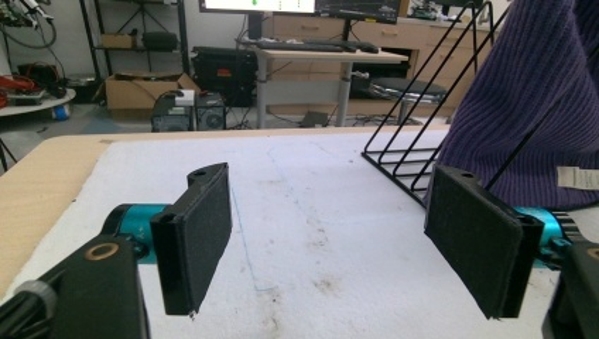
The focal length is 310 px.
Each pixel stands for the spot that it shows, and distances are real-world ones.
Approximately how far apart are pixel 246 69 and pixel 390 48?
4.166ft

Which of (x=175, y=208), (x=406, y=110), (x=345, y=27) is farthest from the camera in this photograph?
(x=345, y=27)

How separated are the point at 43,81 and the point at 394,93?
8.523 ft

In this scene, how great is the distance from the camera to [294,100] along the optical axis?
6.495ft

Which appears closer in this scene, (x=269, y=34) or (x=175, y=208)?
(x=175, y=208)

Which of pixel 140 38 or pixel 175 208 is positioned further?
pixel 140 38

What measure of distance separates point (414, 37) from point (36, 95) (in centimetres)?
289.7

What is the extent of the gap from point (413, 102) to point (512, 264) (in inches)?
47.72

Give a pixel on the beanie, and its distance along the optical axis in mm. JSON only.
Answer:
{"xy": [537, 106], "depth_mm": 217}

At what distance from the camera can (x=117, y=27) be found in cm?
269.3

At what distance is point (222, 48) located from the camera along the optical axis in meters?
2.671

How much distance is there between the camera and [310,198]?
0.947 ft

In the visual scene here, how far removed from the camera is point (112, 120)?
228.0cm

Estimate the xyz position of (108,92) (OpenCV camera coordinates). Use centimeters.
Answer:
(-137.7, -55.2, 218.6)

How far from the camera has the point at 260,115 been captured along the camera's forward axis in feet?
6.168

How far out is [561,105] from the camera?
23.3 cm

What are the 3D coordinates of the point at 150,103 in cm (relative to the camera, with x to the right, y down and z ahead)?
(-110.5, -48.5, 225.9)

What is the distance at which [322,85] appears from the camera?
2.004m
